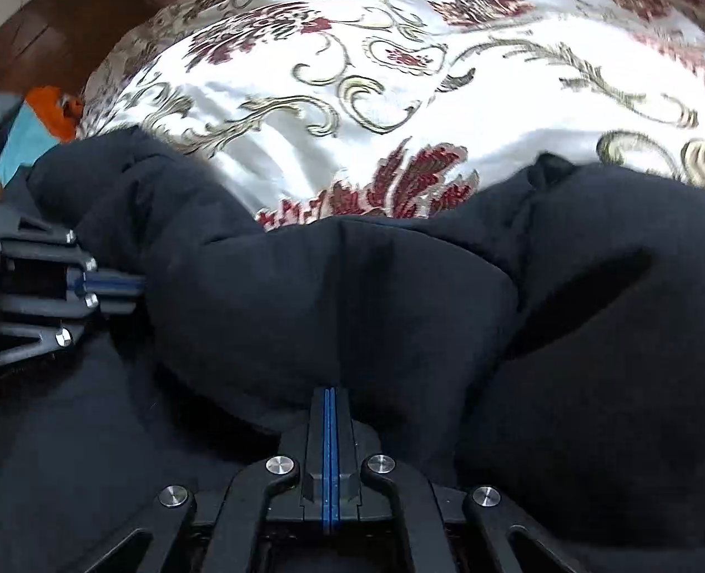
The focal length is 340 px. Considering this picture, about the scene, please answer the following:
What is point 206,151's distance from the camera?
20.6 centimetres

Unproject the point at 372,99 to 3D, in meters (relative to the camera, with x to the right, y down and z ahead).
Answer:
(0.016, -0.131, 0.214)

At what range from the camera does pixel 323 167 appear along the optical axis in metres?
0.200

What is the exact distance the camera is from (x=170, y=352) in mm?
117

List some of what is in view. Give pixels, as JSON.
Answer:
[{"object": "jacket", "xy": [378, 290]}, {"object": "wooden headboard", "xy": [45, 46]}]

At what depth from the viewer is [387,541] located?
0.060 m

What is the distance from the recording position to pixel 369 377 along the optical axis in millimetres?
105

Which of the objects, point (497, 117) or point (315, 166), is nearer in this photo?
point (497, 117)

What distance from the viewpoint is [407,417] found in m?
0.095

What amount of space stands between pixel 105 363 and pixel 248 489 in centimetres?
12.6

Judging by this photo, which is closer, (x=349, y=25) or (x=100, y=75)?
(x=349, y=25)

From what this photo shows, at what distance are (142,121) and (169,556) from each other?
0.997ft

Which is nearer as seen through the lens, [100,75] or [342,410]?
[342,410]

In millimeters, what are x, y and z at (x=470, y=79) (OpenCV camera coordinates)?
(72, -125, 170)

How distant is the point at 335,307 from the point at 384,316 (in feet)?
0.058

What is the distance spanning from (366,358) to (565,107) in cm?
14.6

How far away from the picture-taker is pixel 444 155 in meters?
0.156

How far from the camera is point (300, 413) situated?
0.110 metres
